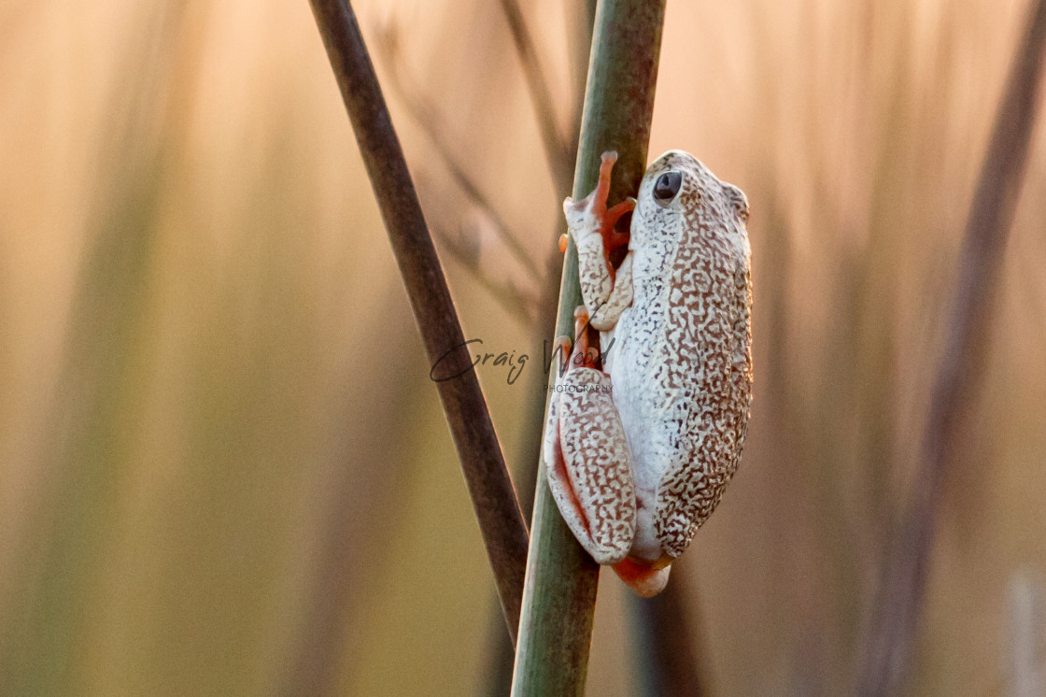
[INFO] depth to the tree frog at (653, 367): 67 millimeters.
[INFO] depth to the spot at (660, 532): 67 millimeters.
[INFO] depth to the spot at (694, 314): 68 millimeters.
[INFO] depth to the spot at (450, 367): 67 millimeters.
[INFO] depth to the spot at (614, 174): 61 millimeters.
